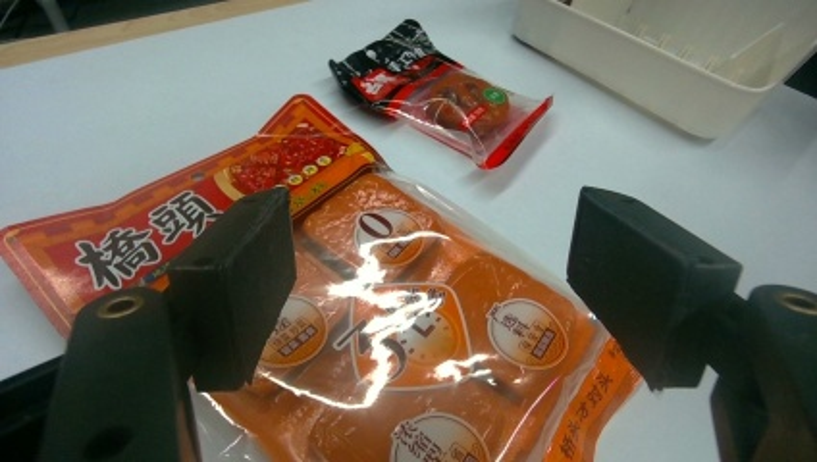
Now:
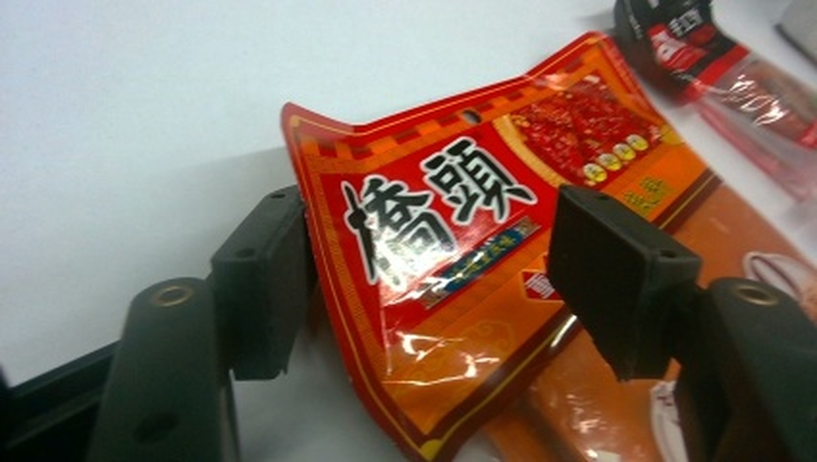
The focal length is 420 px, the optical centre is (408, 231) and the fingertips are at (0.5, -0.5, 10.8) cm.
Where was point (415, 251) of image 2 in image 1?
[132, 265]
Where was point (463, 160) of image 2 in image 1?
[180, 205]
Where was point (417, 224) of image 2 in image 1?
[137, 250]
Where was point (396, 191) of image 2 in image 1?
[127, 234]
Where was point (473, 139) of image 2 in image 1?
[192, 190]
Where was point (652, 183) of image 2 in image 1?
[317, 186]
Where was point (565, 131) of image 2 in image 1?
[268, 168]
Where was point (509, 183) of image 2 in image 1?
[210, 211]
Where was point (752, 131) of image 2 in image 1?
[437, 127]
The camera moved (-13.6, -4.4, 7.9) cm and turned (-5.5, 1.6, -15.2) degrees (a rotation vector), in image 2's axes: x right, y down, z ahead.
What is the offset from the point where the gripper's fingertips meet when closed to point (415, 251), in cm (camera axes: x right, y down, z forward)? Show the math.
Same point in image 1: (132, 265)
Lens distortion: small
Corrected for the turn = (132, 265) rotated by (5.5, -1.6, 15.2) degrees = (120, 148)
Shift in x = 120 - 415 = -295 px
Pixels from centre = 120 - 408 = -288 px
Depth = (focal length * move right - pixels from centre * move ahead) / shift = (420 * (-13.6) - (-288) * 7.9) / (-295) = (-5712 - (-2275.2)) / (-295) = -3436.8 / (-295) = 11.7 cm
Right of the camera = (x - centre x) * depth / focal length = (415 - 408) * 11.7 / 420 = 0.2 cm
Down from the camera = (y - centre y) * depth / focal length = (251 - 231) * 11.7 / 420 = 0.6 cm
From the fingertips = (right, down, depth) - fingertips = (0.2, 0.6, 11.7) - (0.5, -0.5, 10.8) = (-0.3, 1.1, 0.9) cm
If I closed now, would that point be between the fingertips? maybe
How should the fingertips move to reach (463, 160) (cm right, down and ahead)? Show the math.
Same point in image 1: (180, 205)
Lens distortion: small
Corrected for the turn = (180, 205) rotated by (5.5, -1.6, 15.2) degrees = (181, 101)
Shift in x = 181 - 463 = -282 px
Pixels from centre = 181 - 408 = -227 px
Depth = (focal length * move right - pixels from centre * move ahead) / shift = (420 * (-13.6) - (-227) * 7.9) / (-282) = (-5712 - (-1793.3)) / (-282) = -3918.7 / (-282) = 13.9 cm
Right of the camera = (x - centre x) * depth / focal length = (463 - 408) * 13.9 / 420 = 1.8 cm
Down from the camera = (y - centre y) * depth / focal length = (160 - 231) * 13.9 / 420 = -2.3 cm
From the fingertips = (right, down, depth) - fingertips = (1.8, -2.3, 13.9) - (0.5, -0.5, 10.8) = (1.3, -1.8, 3.1) cm
If I closed now, would that point be between the fingertips? no
